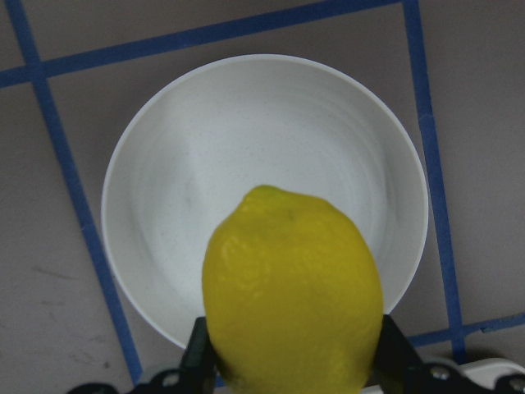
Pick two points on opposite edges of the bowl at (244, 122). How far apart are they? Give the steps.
Actual size ≈ 19.2 cm
Edges: (101, 220), (421, 166)
Size in the image = √((421 − 101)² + (220 − 166)²) = 325 px
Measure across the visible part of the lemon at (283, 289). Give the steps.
Actual size ≈ 6.2 cm
Edges: (203, 289), (380, 289)
Size in the image = 380 − 203 = 177 px
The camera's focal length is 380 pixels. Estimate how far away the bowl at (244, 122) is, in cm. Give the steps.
Depth = focal length × actual size / size in the image = 380 × 19.2 / 325 = 22.4 cm
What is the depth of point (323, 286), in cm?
12.0
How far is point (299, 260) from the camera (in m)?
0.12
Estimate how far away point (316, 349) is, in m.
0.12
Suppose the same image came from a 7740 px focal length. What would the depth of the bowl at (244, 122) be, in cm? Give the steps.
Depth = focal length × actual size / size in the image = 7740 × 19.2 / 325 = 457.3 cm
